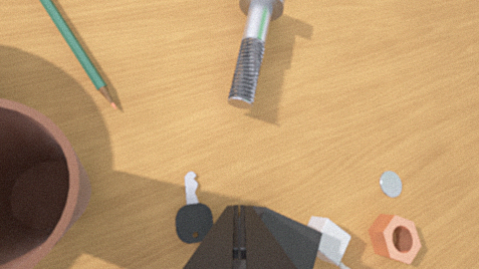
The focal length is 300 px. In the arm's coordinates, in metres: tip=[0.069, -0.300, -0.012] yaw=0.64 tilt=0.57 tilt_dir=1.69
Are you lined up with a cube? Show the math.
Cube: at (329, 240)
Where the gripper would land: (218, 206)
Gap right in the picture ≈ 0.075 m
Gap up in the picture ≈ -0.023 m
Picture right, in the arm's axes = (cos(yaw), sin(yaw)) = (cos(0.64), sin(0.64)) = (0.802, 0.597)
Picture up, in the arm's axes = (-sin(yaw), cos(yaw)) = (-0.597, 0.802)
Move = gap right × picture right + gap up × picture up = 0.075 × (0.802, 0.597) + (-0.023) × (-0.597, 0.802) = (0.074, 0.026) m
Goal = tip + move = (0.069, -0.300) + (0.074, 0.026) = (0.143, -0.274) m
Distance to move = √(0.074² + 0.026²) = 0.078 m
Lined up (within 0.02 m)? 0.078 ≥ 0.02, so no
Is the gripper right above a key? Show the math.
Key: at (193, 215)
Where the gripper would land: (218, 206)
Gap right in the picture ≈ -0.018 m
Gap up in the picture ≈ -0.006 m
Picture right, in the arm's axes = (cos(yaw), sin(yaw)) = (cos(0.64), sin(0.64)) = (0.802, 0.597)
Picture up, in the arm's axes = (-sin(yaw), cos(yaw)) = (-0.597, 0.802)
Move = gap right × picture right + gap up × picture up = -0.018 × (0.802, 0.597) + (-0.006) × (-0.597, 0.802) = (-0.011, -0.016) m
Goal = tip + move = (0.069, -0.300) + (-0.011, -0.016) = (0.058, -0.316) m
Distance to move = √((-0.011)² + (-0.016)²) = 0.019 m
Lined up (within 0.02 m)? 0.019 < 0.02, so yes
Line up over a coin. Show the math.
Coin: at (390, 184)
Where the gripper would land: (218, 206)
Gap right in the picture ≈ 0.155 m
Gap up in the picture ≈ 0.016 m
Picture right, in the arm's axes = (cos(yaw), sin(yaw)) = (cos(0.64), sin(0.64)) = (0.802, 0.597)
Picture up, in the arm's axes = (-sin(yaw), cos(yaw)) = (-0.597, 0.802)
Move = gap right × picture right + gap up × picture up = 0.155 × (0.802, 0.597) + 0.016 × (-0.597, 0.802) = (0.115, 0.105) m
Goal = tip + move = (0.069, -0.300) + (0.115, 0.105) = (0.184, -0.195) m
Distance to move = √(0.115² + 0.105²) = 0.156 m
Lined up before the move (within 0.02 m)? 0.156 ≥ 0.02, so no
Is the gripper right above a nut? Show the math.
Nut: at (403, 238)
Where the gripper would land: (218, 206)
Gap right in the picture ≈ 0.154 m
Gap up in the picture ≈ -0.027 m
Picture right, in the arm's axes = (cos(yaw), sin(yaw)) = (cos(0.64), sin(0.64)) = (0.802, 0.597)
Picture up, in the arm's axes = (-sin(yaw), cos(yaw)) = (-0.597, 0.802)
Move = gap right × picture right + gap up × picture up = 0.154 × (0.802, 0.597) + (-0.027) × (-0.597, 0.802) = (0.140, 0.070) m
Goal = tip + move = (0.069, -0.300) + (0.140, 0.070) = (0.209, -0.230) m
Distance to move = √(0.140² + 0.070²) = 0.157 m
Lined up (within 0.02 m)? 0.157 ≥ 0.02, so no
